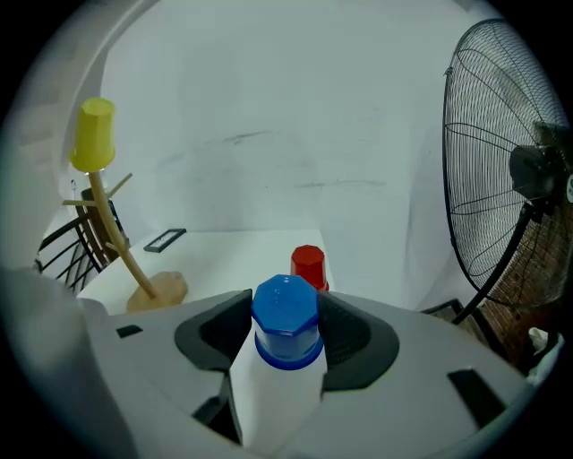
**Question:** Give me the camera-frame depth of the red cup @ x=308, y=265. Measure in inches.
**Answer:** 7.0 inches.

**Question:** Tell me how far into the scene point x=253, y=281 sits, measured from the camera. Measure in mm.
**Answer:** 254 millimeters.

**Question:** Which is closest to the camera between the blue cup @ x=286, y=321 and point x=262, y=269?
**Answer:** The blue cup @ x=286, y=321.

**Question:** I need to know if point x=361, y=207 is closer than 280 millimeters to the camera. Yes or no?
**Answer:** No.

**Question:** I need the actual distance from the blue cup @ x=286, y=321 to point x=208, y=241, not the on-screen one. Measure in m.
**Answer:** 0.426 meters.

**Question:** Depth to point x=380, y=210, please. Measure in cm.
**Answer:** 36.8 centimeters.

